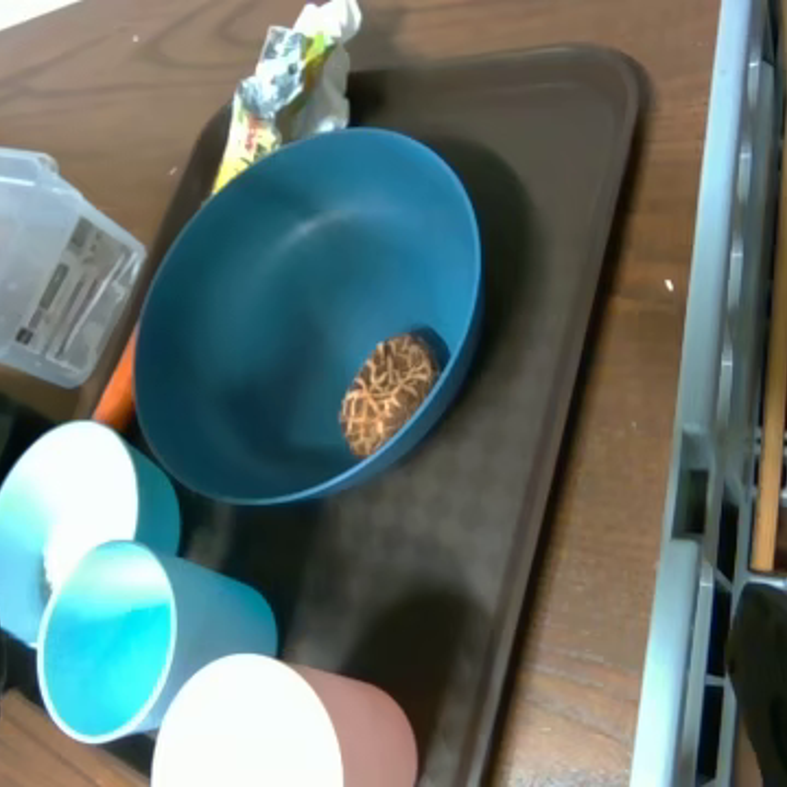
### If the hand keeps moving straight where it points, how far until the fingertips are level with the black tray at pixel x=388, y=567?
Roughly 0.193 m.

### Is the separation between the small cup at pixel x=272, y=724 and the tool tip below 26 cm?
Yes.

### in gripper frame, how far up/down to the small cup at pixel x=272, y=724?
0.128 m down.

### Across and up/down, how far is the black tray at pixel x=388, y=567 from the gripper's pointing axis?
0.007 m right; 0.140 m down.

